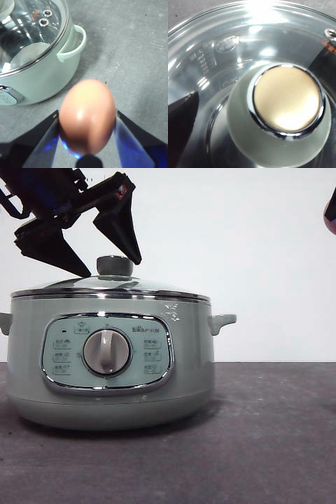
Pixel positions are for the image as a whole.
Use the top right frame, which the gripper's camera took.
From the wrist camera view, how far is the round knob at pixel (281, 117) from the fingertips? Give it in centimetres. 1.5cm.
